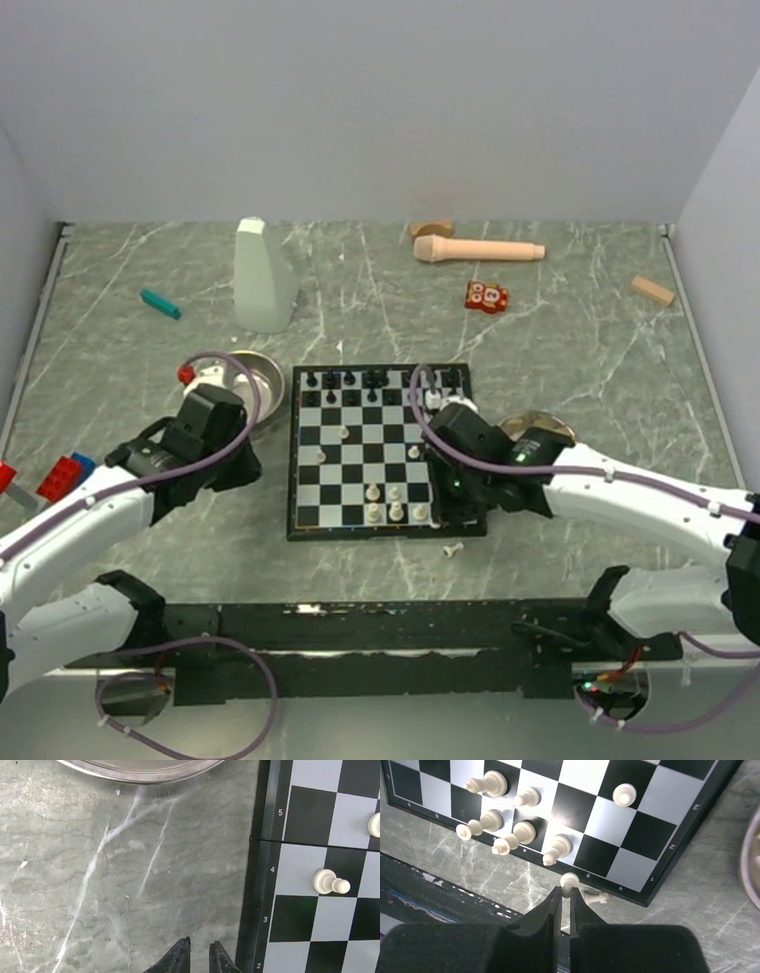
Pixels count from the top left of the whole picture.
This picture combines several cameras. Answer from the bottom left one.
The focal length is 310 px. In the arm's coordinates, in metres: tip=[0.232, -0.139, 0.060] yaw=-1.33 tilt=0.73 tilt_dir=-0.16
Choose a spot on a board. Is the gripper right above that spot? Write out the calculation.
Board: pixel (260, 900)
Spot straight below the gripper: (175, 919)
Offset right in the image ~ 0.049 m
Offset up in the image ~ 0.013 m
Image right, in the arm's axes = (cos(yaw), sin(yaw)) = (cos(-1.33), sin(-1.33)) = (0.238, -0.971)
Image up, in the arm's axes = (-sin(yaw), cos(yaw)) = (0.971, 0.238)
Move = offset right * image right + offset up * image up = 0.049 * (0.238, -0.971) + 0.013 * (0.971, 0.238) = (0.024, -0.044) m
Goal = tip + move = (0.232, -0.139) + (0.024, -0.044) = (0.256, -0.183) m
Distance to move = sqrt(0.024**2 + (-0.044)**2) = 0.050 m
Lined up (within 0.02 m)? 0.050 >= 0.02, so no
